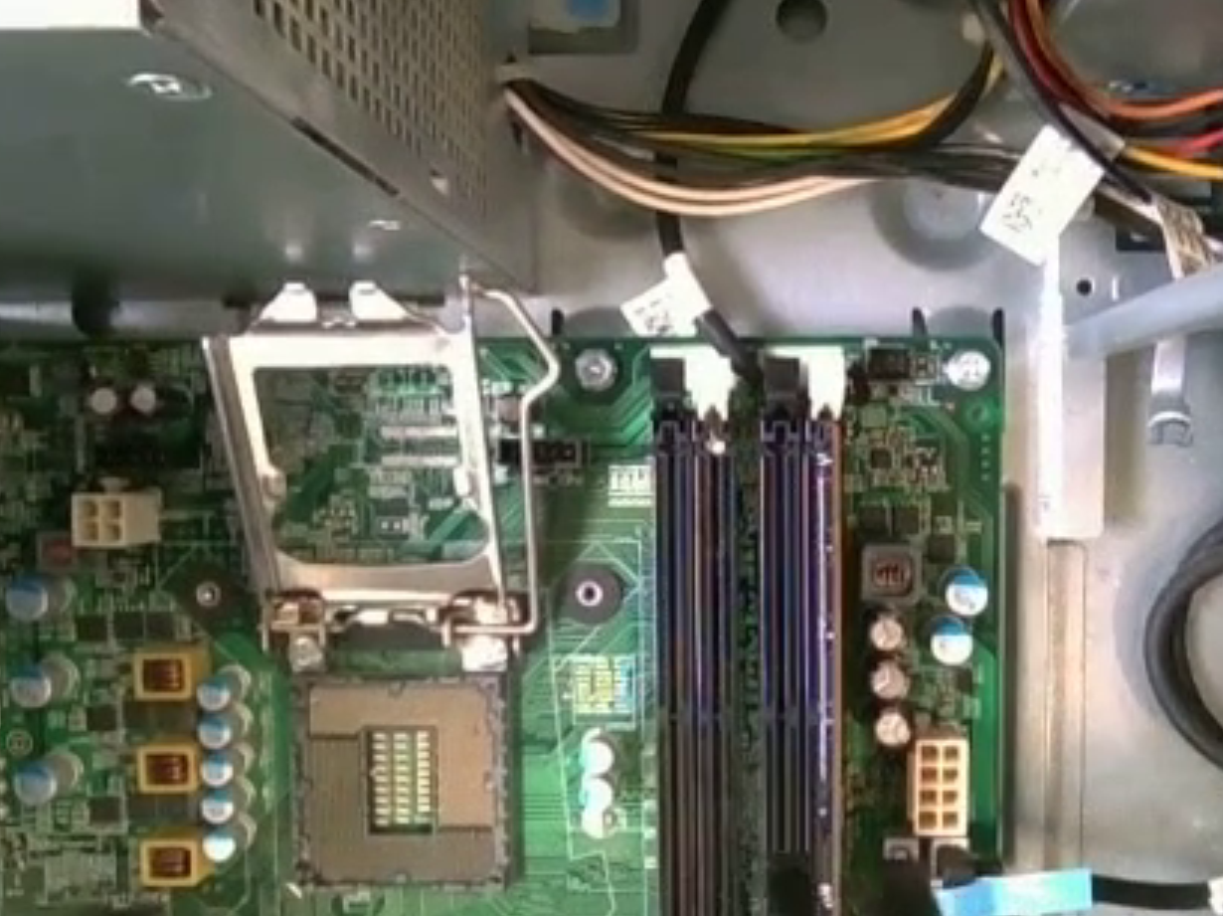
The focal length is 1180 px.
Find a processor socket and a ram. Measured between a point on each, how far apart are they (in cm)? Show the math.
Processor socket: pixel (401, 768), depth ≈ 23.3 cm
Ram: pixel (824, 693), depth ≈ 21.5 cm
Gap in the image plane ≈ 8.5 cm
Depth gap = 23.3 − 21.5 = 1.8 cm
Total distance = √(gap in the image plane² + depth gap²) = √(8.5² + 1.8²) = 8.7 cm
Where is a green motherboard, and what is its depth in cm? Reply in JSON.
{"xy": [76, 693], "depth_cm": 23.2}
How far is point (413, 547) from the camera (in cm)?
23.0
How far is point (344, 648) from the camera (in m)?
0.231
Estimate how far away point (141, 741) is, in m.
0.232
